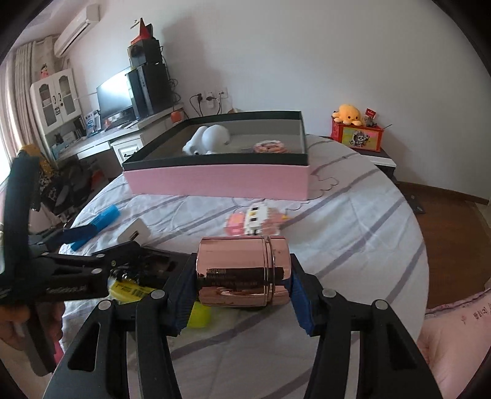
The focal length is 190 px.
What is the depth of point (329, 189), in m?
0.221
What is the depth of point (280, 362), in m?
0.091
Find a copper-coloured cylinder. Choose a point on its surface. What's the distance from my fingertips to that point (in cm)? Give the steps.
Where the fingertips would meet: pixel (243, 262), depth ≈ 12.9 cm
Copper-coloured cylinder: pixel (248, 270), depth ≈ 9.4 cm
Ahead = object depth − fingertip depth = 9.4 − 12.9 = -3.5 cm
Right of the fingertips ≈ 0.2 cm
Down from the fingertips ≈ -0.5 cm
Total distance = √(ahead² + right² + down²) = √((-3.5)² + 0.2² + (-0.5)²) = 3.5 cm
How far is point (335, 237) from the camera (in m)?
0.163
